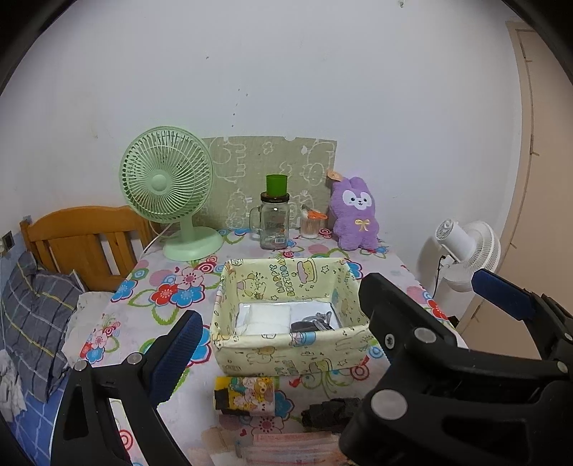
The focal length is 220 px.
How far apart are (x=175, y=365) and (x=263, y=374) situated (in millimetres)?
213

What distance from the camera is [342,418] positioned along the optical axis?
182 mm

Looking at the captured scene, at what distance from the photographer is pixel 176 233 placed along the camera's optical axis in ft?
1.93

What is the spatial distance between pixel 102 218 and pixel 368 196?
0.88 m

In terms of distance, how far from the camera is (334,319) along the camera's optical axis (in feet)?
1.16

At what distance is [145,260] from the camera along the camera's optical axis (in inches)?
19.42

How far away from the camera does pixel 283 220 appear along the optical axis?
54.1 cm

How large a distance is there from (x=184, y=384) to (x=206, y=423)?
6.8 cm

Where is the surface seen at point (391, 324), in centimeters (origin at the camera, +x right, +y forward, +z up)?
(3.4, 6.4, -2.4)

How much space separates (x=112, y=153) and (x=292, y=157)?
59.1cm

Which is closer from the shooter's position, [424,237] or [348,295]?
[348,295]

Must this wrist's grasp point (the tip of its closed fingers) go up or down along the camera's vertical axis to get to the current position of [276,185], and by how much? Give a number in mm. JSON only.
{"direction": "up", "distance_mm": 187}

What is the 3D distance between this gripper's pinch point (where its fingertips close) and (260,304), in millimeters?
241

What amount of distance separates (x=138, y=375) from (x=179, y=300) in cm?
37.1

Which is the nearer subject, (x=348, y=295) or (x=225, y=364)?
(x=225, y=364)

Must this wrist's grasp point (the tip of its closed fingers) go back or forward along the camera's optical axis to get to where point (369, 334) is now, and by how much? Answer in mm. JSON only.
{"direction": "forward", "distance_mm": 104}

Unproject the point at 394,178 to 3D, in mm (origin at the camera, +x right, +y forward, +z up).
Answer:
(355, 654, 243)

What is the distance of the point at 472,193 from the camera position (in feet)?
2.33

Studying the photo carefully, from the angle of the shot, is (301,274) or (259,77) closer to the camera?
(301,274)

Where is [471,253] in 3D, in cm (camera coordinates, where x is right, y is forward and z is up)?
(65.6, 58.9, -1.2)

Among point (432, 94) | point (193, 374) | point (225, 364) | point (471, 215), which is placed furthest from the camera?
point (471, 215)

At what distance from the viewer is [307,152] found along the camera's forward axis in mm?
592

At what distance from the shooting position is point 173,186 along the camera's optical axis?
37.8cm

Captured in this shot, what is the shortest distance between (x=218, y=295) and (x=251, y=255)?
280 mm

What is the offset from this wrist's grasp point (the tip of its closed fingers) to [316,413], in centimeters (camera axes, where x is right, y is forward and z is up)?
(3.1, 6.8, -14.9)

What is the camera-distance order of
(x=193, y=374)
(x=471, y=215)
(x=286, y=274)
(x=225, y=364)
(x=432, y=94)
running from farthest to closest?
(x=471, y=215), (x=432, y=94), (x=286, y=274), (x=193, y=374), (x=225, y=364)

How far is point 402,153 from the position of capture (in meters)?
0.61
